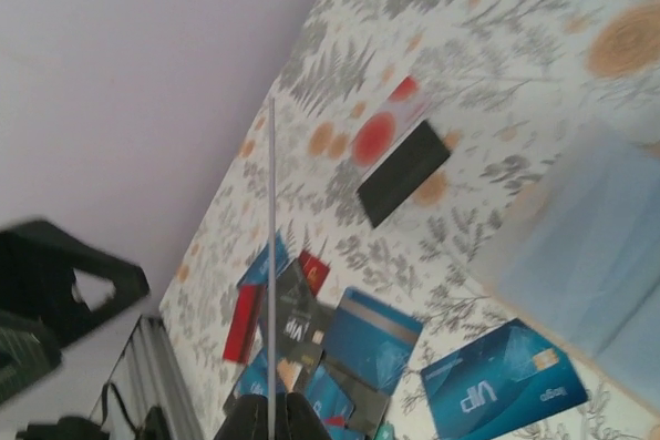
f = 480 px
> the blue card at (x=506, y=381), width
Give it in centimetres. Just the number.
5.1
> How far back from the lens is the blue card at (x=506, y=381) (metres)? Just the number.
0.256
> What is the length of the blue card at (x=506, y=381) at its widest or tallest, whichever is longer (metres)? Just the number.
0.082
